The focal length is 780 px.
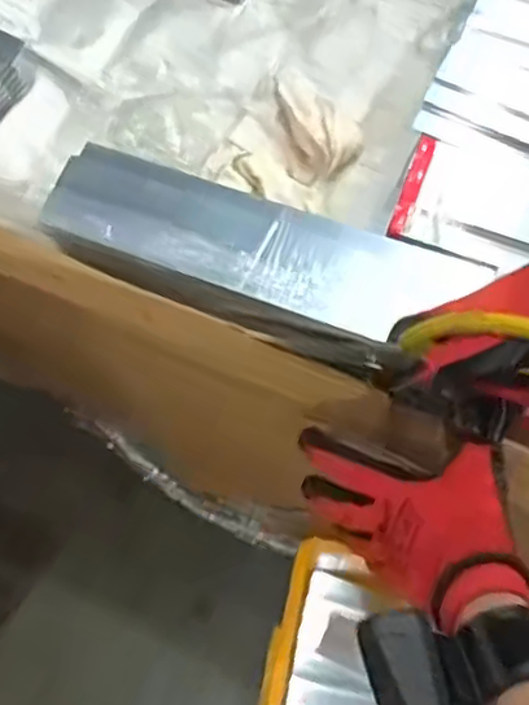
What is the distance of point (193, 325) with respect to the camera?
0.54m

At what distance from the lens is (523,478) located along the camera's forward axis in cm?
50.8

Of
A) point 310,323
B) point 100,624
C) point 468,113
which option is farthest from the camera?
point 100,624

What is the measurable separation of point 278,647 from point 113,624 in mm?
308

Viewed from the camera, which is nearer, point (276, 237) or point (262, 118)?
point (276, 237)

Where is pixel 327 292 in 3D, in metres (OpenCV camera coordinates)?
(0.044, -0.043, 0.546)

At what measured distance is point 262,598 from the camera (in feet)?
3.81

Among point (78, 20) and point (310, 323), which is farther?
point (78, 20)

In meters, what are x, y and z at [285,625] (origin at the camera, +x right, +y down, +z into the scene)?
(0.025, 0.321, 0.922)

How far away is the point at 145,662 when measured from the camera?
1124mm

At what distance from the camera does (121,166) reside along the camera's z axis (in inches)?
23.08

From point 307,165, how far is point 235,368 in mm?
207

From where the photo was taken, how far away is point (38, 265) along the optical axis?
565mm

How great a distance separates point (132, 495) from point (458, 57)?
2.618ft

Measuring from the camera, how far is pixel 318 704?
1.04 m

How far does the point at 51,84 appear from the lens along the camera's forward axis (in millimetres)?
697

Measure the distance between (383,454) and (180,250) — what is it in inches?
8.03

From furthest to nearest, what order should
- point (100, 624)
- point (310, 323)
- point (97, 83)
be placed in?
point (100, 624)
point (97, 83)
point (310, 323)

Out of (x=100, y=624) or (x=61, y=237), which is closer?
(x=61, y=237)

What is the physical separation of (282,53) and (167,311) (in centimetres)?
32.5

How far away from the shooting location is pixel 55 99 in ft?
2.28

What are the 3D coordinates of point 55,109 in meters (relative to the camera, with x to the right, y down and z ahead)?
(-0.189, -0.219, 0.692)

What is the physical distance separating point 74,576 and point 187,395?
0.63 meters
